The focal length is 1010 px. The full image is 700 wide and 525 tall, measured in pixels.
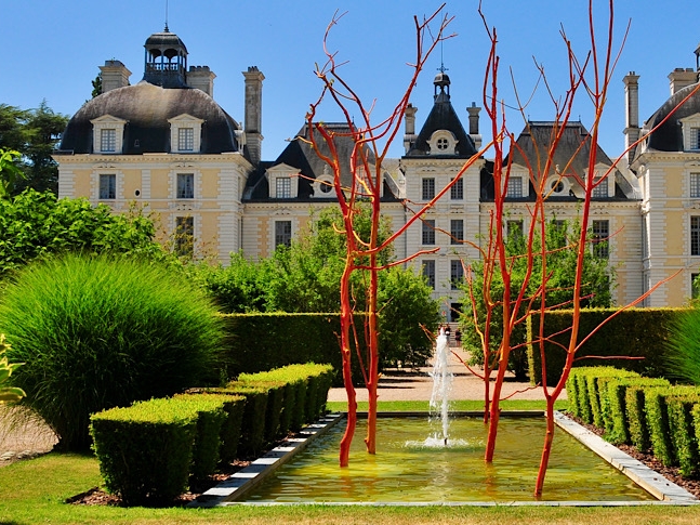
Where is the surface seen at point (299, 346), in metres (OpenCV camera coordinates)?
(-0.86, 1.45, 17.51)

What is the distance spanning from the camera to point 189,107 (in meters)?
43.5

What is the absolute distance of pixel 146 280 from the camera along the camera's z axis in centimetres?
945

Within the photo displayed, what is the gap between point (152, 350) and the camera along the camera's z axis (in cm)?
902

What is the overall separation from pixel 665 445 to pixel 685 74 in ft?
127

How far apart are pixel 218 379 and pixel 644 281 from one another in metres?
34.6

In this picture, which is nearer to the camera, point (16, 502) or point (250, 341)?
point (16, 502)

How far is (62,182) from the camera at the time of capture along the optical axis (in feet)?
142

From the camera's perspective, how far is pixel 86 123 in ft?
143

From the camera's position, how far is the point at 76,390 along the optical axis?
8.97 metres

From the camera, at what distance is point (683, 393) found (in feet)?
26.0

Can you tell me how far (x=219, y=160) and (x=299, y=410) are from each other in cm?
3301

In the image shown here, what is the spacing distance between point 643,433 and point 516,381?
11.2 meters

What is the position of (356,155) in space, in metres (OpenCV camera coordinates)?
(0.05, -0.82, 7.75)

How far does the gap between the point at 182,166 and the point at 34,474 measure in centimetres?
3613

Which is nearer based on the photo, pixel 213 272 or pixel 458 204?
pixel 213 272

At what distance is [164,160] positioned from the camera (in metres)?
43.1

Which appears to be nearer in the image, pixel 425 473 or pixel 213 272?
pixel 425 473

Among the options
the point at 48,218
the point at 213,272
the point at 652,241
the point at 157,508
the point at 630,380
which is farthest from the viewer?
the point at 652,241

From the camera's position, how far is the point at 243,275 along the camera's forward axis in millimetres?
25106

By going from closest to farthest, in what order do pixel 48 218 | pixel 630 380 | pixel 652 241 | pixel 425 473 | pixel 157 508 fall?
pixel 157 508
pixel 425 473
pixel 630 380
pixel 48 218
pixel 652 241

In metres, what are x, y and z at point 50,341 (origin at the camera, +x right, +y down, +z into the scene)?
(-2.52, 0.67, 8.82)

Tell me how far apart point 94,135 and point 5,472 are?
122ft
